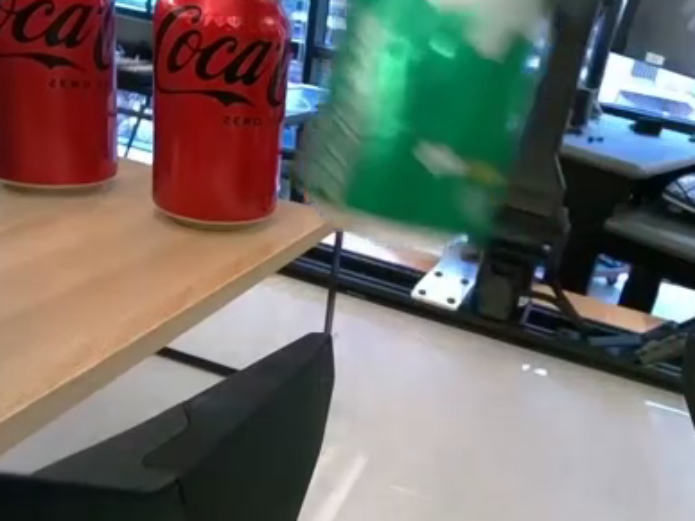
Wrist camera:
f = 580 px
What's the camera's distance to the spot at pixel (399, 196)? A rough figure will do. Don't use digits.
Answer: seventeen centimetres
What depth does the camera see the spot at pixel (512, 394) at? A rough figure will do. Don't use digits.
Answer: forty-seven centimetres
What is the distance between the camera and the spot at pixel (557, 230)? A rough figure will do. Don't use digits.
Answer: forty-nine centimetres
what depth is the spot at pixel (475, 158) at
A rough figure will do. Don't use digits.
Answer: seventeen centimetres
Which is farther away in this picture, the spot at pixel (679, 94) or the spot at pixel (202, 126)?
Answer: the spot at pixel (679, 94)
